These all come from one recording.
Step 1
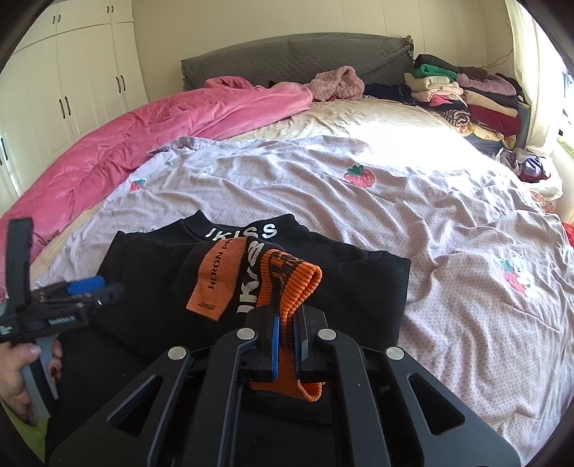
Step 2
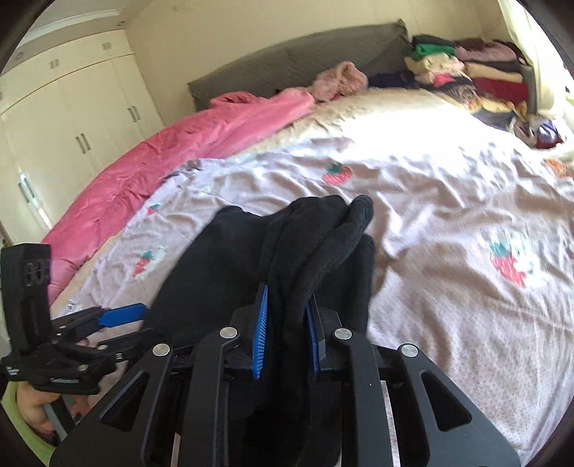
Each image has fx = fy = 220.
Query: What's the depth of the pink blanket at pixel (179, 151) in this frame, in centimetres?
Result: Looks like 77 cm.
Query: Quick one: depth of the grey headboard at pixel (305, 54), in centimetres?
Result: The camera is 139 cm from the grey headboard at pixel (305, 54).
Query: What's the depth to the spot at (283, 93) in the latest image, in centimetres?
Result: I'd estimate 99 cm.
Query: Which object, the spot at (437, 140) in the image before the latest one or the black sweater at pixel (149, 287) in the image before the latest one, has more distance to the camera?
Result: The spot at (437, 140) in the image before the latest one.
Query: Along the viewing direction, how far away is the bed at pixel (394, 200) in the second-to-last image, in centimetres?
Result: Somewhere near 30 cm.
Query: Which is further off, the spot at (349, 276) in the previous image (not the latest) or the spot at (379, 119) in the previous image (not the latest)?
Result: the spot at (379, 119) in the previous image (not the latest)
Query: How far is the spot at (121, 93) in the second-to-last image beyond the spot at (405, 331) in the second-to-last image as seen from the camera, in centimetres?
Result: 140 cm.
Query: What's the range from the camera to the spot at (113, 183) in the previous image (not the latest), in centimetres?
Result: Approximately 57 cm.
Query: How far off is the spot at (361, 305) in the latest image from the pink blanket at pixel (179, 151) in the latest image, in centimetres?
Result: Best guess: 88 cm.
